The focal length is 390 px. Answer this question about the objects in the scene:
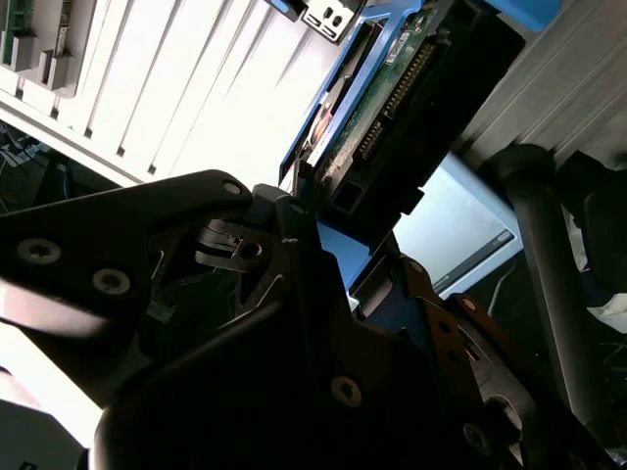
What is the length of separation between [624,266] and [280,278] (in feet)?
2.43

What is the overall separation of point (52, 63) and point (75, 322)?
42.0 centimetres

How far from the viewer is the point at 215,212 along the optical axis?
0.331ft

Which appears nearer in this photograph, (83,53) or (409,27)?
(409,27)

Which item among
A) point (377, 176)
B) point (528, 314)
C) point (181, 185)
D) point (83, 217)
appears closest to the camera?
point (83, 217)

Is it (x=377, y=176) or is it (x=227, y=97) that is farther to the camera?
(x=227, y=97)

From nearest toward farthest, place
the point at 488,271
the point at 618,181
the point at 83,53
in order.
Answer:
the point at 83,53, the point at 488,271, the point at 618,181

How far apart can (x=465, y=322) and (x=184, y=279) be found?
8.4cm

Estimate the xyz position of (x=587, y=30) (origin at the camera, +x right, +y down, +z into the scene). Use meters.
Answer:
(0.253, -0.186, 0.352)

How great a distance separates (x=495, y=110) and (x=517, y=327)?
1.46 metres

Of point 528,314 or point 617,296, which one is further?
point 528,314

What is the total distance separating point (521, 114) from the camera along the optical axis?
0.39m

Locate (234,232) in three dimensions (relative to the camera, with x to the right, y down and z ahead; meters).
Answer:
(-0.022, 0.000, 0.108)

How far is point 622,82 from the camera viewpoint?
1.224ft

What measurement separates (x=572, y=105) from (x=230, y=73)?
348 mm

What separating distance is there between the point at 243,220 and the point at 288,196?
0.062 ft

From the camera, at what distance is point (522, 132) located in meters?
0.40

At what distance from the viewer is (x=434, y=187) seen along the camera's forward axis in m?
0.41

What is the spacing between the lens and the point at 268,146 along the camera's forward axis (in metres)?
0.43

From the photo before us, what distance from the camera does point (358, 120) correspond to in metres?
0.14

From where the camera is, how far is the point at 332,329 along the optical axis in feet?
0.26

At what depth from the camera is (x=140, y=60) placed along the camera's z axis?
1.292 feet

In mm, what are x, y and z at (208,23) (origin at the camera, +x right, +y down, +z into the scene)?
(-101, -204, 372)
